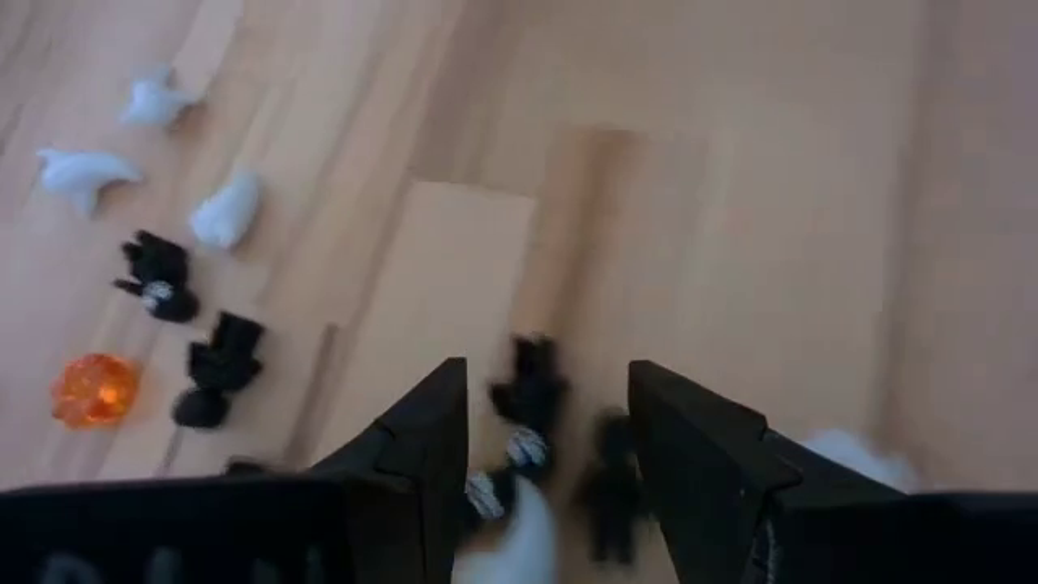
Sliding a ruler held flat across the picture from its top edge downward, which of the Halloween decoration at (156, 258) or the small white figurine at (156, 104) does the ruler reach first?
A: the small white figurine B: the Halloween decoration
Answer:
A
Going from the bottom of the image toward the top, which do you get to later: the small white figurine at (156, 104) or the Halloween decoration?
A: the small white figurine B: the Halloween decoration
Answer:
A
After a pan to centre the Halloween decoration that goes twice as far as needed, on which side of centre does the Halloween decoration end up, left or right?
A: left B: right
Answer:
B
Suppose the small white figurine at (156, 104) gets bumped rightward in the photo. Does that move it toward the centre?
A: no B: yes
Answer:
B
